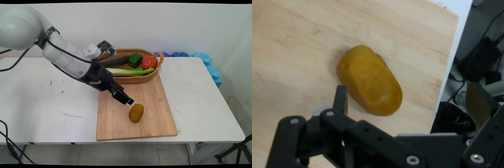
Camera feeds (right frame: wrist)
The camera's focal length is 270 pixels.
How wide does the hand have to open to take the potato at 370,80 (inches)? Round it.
2 in.
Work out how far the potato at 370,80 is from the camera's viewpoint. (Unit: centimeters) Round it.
30 cm.
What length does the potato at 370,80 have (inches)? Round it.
4 in.
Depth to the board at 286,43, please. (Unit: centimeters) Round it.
34 cm.
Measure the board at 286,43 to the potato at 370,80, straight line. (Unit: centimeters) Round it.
12 cm.
